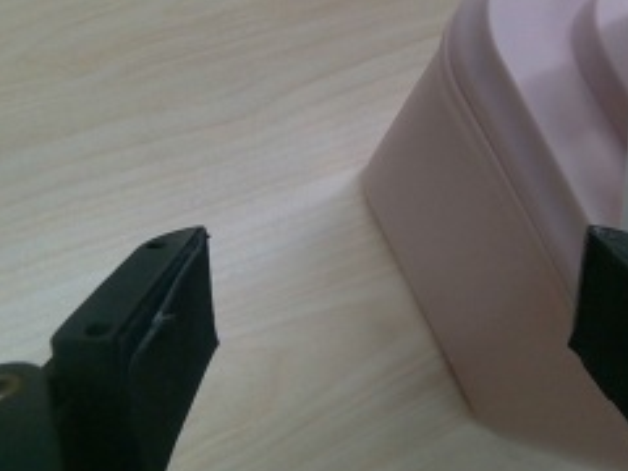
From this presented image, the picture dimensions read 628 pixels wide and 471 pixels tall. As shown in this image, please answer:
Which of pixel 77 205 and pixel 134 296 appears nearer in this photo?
pixel 134 296

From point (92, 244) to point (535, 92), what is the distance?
19.2cm

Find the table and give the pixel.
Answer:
(51, 71)

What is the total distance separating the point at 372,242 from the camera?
26.9 centimetres

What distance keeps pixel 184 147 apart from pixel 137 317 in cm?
20.1

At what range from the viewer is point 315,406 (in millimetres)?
249

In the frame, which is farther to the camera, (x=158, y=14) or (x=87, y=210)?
(x=158, y=14)

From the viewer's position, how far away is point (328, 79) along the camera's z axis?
0.927 ft

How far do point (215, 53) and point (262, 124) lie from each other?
4.2 cm

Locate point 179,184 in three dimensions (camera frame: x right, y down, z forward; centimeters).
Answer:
(-6.1, -2.3, 26.0)

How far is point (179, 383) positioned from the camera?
86 mm

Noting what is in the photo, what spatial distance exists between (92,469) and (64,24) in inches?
9.82

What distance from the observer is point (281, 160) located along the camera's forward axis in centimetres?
27.0

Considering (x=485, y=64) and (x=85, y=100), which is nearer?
(x=485, y=64)

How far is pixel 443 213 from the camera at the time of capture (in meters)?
0.20

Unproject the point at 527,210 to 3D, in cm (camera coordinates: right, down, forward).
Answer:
(5.7, -0.7, 15.0)

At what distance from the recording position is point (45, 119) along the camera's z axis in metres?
0.26

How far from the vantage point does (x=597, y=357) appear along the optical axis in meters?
0.09
